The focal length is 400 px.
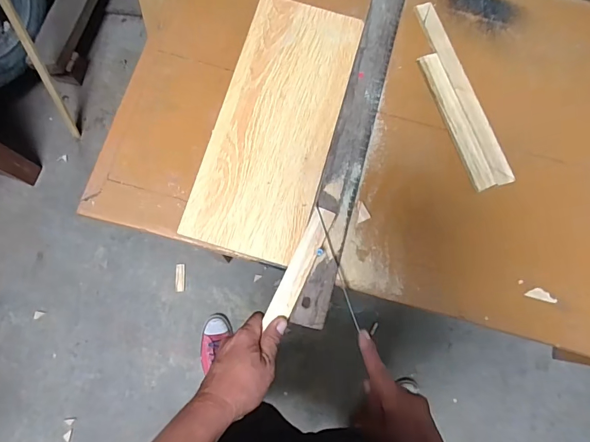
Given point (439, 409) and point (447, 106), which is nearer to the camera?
point (447, 106)

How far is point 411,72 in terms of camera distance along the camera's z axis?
580 millimetres

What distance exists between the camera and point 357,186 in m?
0.534

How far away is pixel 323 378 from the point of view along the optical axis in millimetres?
1277

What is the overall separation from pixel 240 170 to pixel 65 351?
105.4cm

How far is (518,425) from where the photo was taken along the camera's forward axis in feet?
4.159

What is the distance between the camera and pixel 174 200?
0.523m

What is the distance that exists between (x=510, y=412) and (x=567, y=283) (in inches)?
36.33

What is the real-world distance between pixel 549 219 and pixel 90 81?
57.19 inches

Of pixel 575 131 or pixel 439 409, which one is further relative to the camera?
pixel 439 409

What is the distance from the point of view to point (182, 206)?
0.523 meters

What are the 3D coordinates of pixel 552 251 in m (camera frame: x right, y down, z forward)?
(0.353, 0.042, 0.565)

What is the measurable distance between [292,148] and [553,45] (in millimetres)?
412

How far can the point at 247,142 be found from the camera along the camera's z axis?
535 millimetres

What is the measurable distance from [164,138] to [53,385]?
106.5 cm

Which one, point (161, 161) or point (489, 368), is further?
point (489, 368)

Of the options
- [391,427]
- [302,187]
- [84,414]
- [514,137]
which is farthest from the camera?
[84,414]

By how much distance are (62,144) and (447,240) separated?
129.6cm

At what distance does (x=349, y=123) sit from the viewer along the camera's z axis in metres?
0.547

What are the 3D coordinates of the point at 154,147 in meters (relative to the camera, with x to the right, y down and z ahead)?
(-0.191, -0.100, 0.535)

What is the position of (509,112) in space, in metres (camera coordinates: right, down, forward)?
(0.309, -0.158, 0.587)

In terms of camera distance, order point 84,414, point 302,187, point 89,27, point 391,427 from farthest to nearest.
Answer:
point 89,27, point 84,414, point 302,187, point 391,427

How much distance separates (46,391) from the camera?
1.206 metres
